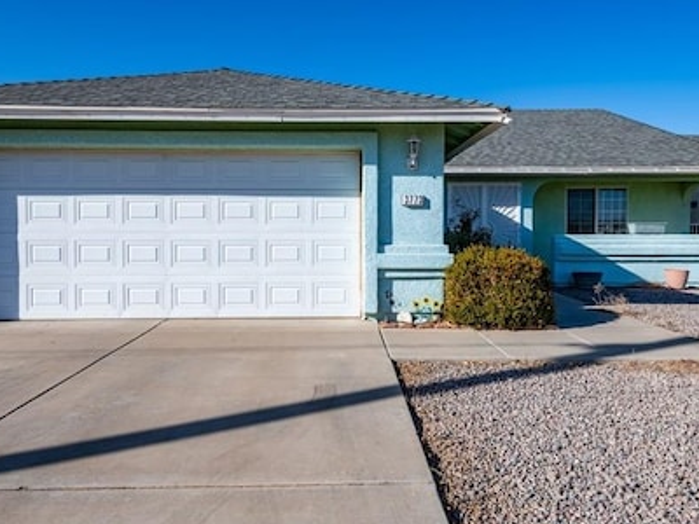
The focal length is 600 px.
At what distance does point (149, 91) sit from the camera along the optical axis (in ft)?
30.8

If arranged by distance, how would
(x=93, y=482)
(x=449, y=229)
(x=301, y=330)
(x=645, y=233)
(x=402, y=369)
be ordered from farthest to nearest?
(x=645, y=233)
(x=449, y=229)
(x=301, y=330)
(x=402, y=369)
(x=93, y=482)

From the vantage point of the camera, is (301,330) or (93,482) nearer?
(93,482)

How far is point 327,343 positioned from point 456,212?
9.55m

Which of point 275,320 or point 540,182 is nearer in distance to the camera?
point 275,320

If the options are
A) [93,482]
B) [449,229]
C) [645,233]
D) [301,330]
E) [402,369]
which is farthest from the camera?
[645,233]

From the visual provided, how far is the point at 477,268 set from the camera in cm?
849

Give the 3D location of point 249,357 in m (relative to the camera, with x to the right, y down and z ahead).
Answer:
(-1.11, 1.05, 6.67)

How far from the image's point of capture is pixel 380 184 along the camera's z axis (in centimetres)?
896

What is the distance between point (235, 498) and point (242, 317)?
5.82 metres

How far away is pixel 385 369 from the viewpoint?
20.2 ft

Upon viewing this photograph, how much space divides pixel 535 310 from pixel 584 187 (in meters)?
9.63

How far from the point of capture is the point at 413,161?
8900 millimetres

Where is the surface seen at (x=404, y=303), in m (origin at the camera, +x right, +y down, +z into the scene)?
(0.82, 0.61, 9.00)

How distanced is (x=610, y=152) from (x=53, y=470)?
15.8 m

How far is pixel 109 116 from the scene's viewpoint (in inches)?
328

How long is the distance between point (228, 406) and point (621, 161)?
1375 cm

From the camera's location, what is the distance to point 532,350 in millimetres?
7045

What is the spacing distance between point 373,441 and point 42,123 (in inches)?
284

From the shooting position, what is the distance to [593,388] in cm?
559

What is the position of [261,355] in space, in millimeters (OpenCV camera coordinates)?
(-988, 1045, 6754)

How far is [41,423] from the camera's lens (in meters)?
4.56

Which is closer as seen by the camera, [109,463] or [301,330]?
[109,463]
